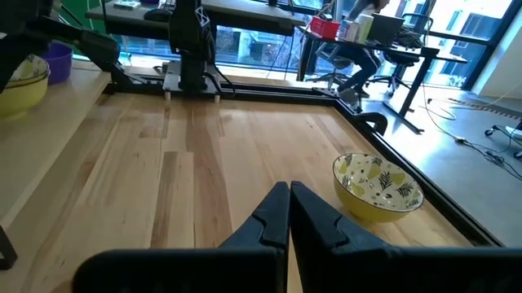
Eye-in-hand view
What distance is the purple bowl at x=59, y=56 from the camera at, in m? The depth is 0.455 meters.
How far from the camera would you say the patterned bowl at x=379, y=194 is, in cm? It's roughly 39.3 centimeters from the lens.
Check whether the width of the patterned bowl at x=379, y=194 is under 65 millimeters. no
